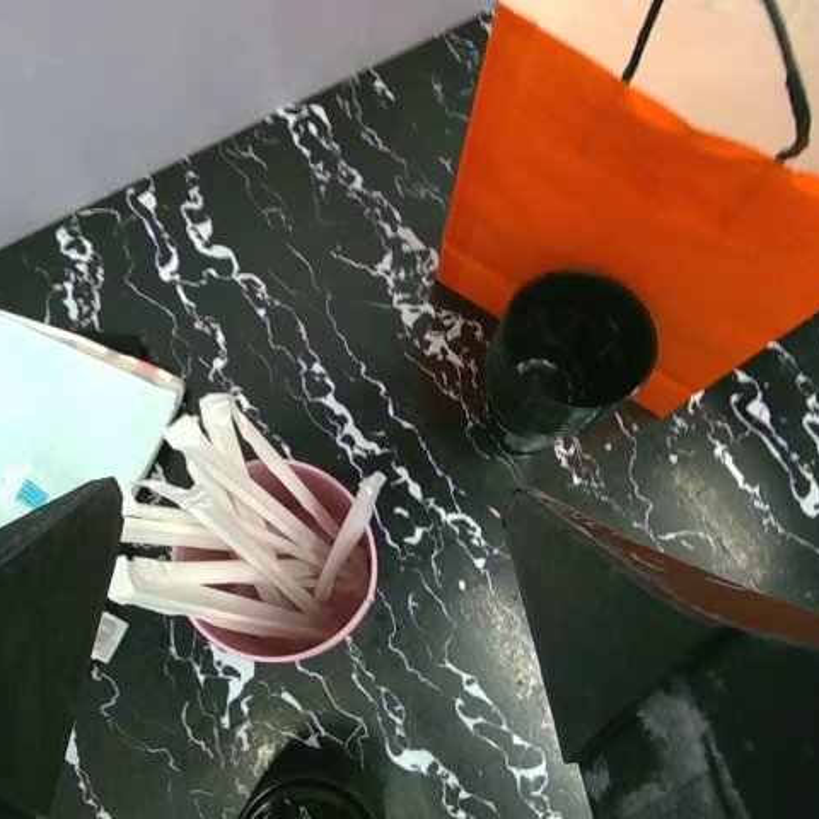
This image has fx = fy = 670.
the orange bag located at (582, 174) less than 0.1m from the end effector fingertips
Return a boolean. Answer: false
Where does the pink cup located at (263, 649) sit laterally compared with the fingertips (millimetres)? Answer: left 31mm
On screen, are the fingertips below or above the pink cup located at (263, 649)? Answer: above
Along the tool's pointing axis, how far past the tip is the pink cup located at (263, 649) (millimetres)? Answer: 53mm
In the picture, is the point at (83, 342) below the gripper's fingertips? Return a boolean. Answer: false
